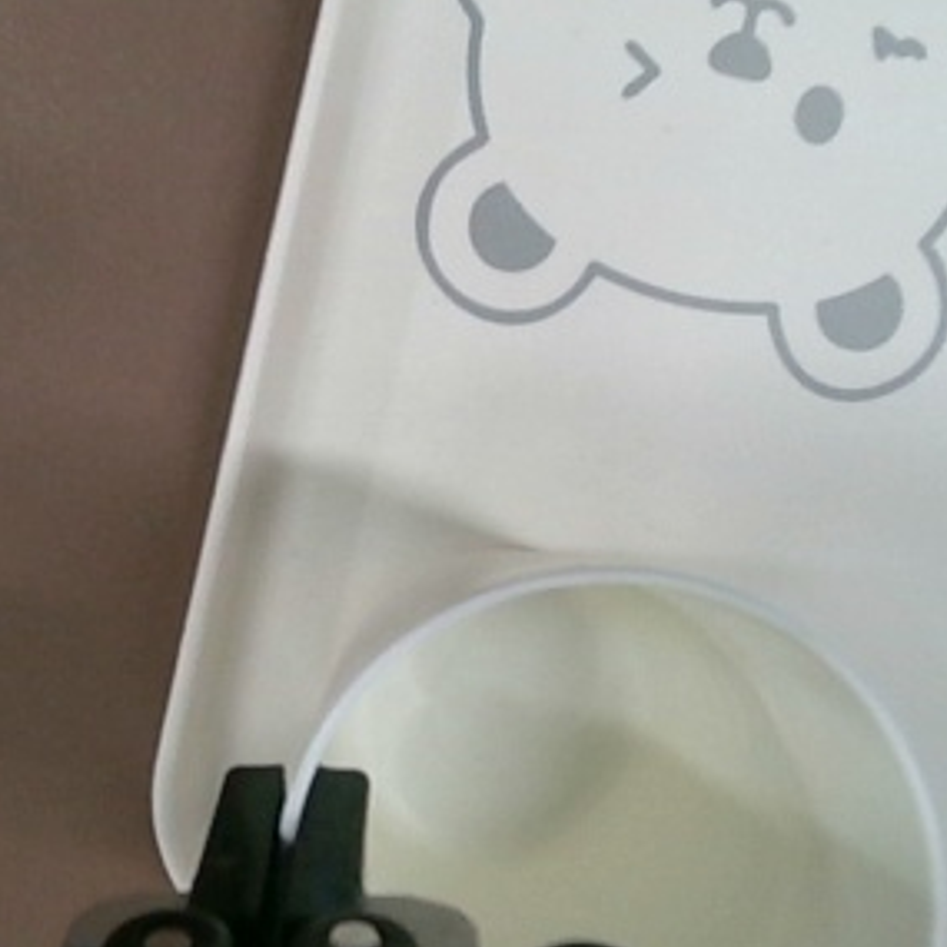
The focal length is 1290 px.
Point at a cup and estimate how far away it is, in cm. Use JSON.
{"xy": [616, 755], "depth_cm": 21.8}
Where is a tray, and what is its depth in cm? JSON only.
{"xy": [852, 187], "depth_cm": 21.9}
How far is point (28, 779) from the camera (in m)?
0.227
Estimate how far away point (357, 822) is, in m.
0.147
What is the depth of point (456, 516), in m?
0.221
